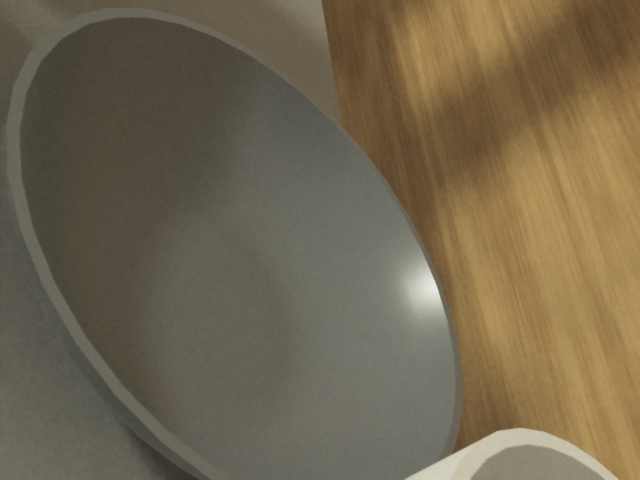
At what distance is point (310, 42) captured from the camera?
0.392m

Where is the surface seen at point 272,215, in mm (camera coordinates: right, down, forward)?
(-14, -7, 296)

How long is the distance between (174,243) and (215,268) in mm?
14

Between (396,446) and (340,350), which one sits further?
(340,350)

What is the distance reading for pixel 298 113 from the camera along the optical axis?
0.977ft

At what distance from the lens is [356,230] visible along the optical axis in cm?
30.1

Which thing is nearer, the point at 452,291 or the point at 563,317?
the point at 563,317

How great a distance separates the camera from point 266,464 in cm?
23.6

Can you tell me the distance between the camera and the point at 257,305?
27.5 cm

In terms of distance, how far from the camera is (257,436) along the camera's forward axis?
24.6 cm

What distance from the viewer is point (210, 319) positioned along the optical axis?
0.258 m

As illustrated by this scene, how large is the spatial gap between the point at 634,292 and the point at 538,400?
2.95 inches

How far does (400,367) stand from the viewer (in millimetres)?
280

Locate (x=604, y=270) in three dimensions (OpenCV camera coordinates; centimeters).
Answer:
(14.9, 1.6, 52.2)

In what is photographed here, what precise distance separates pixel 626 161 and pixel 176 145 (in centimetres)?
33.1

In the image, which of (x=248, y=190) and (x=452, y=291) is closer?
(x=248, y=190)

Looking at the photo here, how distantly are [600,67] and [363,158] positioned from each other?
32.2 cm
